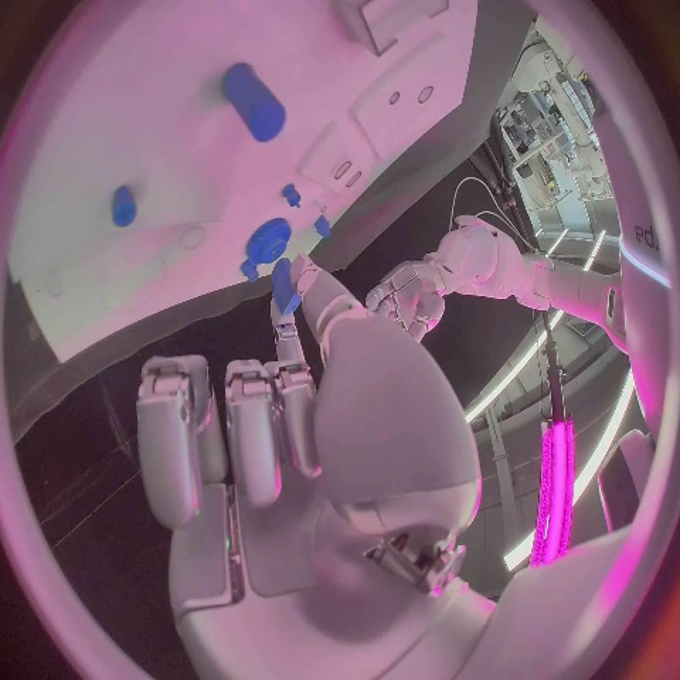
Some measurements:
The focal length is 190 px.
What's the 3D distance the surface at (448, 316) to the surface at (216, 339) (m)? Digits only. 1.126
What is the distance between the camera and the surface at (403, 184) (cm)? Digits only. 36.1
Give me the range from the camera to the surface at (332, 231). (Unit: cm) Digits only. 35.4
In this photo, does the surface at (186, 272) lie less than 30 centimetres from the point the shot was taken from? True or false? True
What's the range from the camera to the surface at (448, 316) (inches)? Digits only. 36.2
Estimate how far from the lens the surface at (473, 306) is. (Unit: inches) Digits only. 34.5
